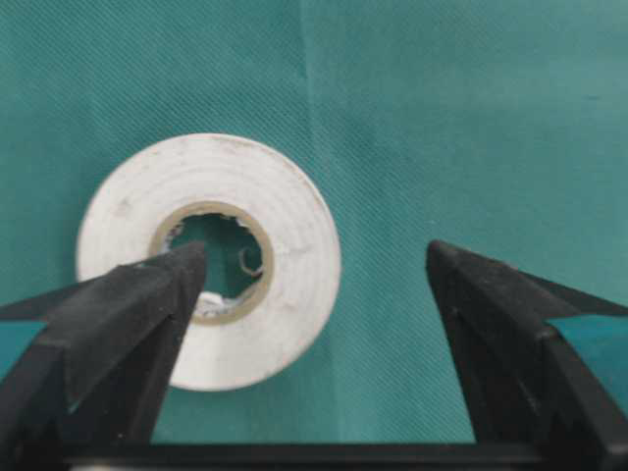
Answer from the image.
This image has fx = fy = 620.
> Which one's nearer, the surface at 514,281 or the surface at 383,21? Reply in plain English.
It's the surface at 514,281.
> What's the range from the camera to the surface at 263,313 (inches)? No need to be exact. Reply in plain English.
That's 7 in.
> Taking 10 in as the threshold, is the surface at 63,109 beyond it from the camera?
No.
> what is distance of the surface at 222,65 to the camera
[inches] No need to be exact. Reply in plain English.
That's 8 in.
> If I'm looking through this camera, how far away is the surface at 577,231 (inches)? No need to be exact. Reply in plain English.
Estimated at 8 in.
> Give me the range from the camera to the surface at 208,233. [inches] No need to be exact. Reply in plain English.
Close to 8 in.
